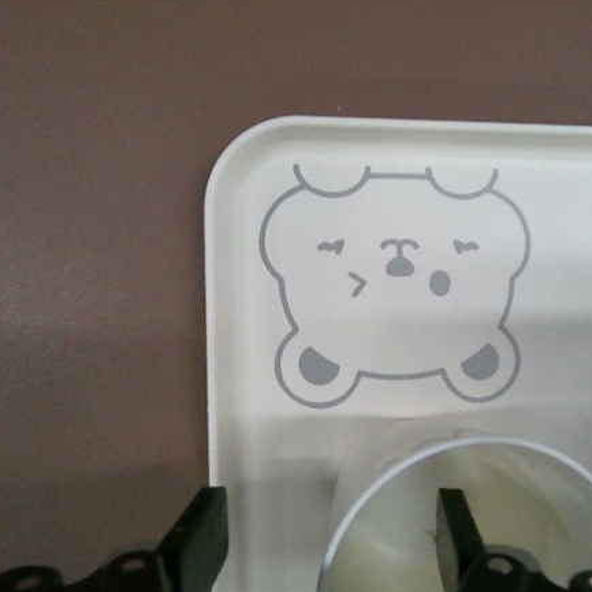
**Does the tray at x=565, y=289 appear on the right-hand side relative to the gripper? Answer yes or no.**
yes

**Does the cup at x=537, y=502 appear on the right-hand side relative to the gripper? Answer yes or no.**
yes

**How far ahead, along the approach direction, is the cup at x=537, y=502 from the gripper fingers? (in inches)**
roughly 0.9 inches

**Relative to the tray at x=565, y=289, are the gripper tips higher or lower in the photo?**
lower

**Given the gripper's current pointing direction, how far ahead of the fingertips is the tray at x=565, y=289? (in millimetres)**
roughly 52 millimetres

